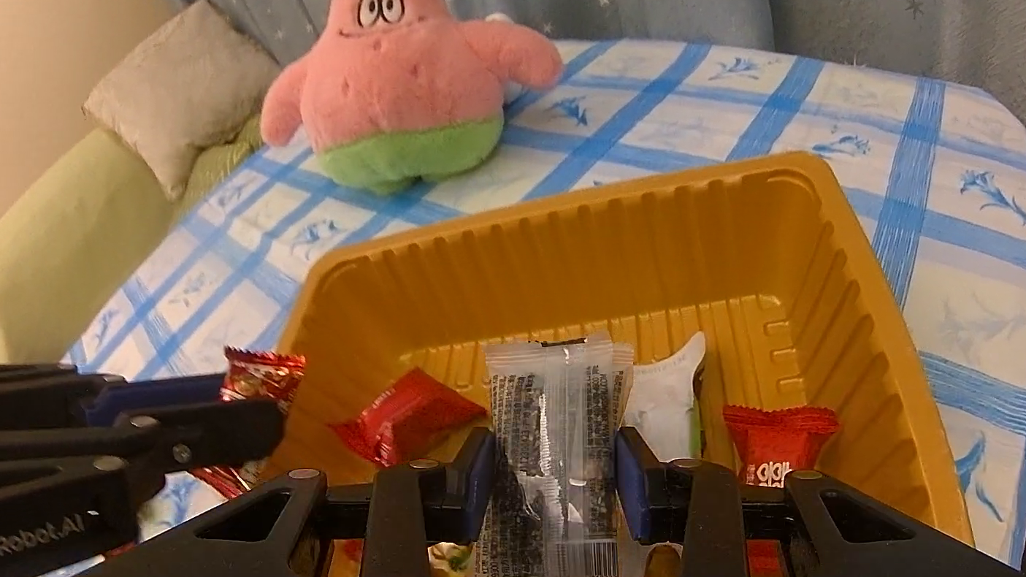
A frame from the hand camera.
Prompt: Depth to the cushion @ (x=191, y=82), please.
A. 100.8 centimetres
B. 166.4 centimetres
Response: A

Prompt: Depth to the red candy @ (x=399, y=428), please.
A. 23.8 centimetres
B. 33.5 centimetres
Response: A

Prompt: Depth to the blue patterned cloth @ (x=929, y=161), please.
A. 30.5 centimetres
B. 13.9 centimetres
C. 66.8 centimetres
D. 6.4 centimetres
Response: A

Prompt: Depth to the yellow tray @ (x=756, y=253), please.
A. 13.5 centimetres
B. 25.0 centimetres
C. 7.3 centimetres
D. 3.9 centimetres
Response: B

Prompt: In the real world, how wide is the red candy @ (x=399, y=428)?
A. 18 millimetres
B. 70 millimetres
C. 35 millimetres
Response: C

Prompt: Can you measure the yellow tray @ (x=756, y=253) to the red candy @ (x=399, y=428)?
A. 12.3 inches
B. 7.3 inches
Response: B

